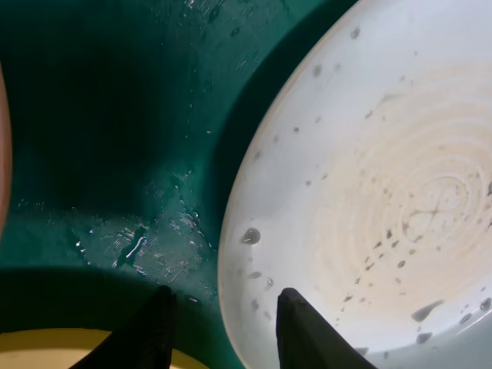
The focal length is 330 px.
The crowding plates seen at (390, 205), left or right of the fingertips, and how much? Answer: 0.063 m to the right, roughly.
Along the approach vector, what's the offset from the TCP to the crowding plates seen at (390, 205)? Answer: 0.040 m along the approach axis.
